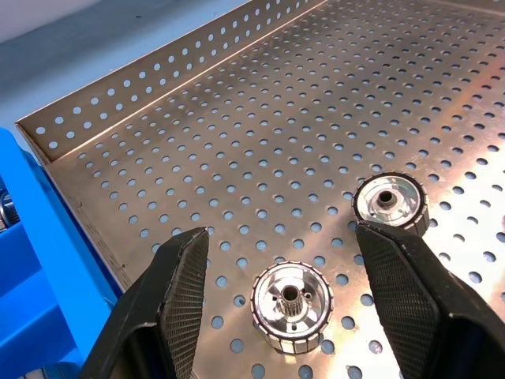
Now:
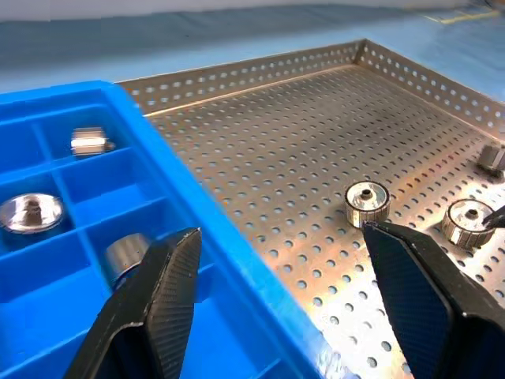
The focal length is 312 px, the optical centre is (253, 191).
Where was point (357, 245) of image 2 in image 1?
hidden
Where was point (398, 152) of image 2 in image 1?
[431, 100]
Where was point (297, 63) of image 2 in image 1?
[273, 10]
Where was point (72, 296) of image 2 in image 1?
out of view
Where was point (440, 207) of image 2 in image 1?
out of view
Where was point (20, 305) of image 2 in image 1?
out of view
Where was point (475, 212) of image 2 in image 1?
out of view
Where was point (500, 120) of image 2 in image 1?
out of view
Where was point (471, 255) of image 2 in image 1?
out of view
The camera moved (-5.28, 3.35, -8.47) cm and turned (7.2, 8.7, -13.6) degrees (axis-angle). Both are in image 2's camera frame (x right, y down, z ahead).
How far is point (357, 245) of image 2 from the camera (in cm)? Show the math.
Match in image 1: hidden, so can't triangulate
Depth: about 24.4 cm
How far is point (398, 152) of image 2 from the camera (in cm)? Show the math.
Match in image 1: (431, 100)
Lens distortion: small
With the camera's turn undone = (431, 100) rotated by (-7.2, -8.7, 13.6) degrees = (381, 181)
Shift in y = 181 - 152 = 29 px
Pixels from centre = 181 - 191 = -10 px
Depth = (focal length * move down - pixels from centre * move ahead) / shift = (312 * 3.35 - (-10) * (-8.47)) / 29 = (1045.2 - 84.7) / 29 = 960.5 / 29 = 33.1 cm
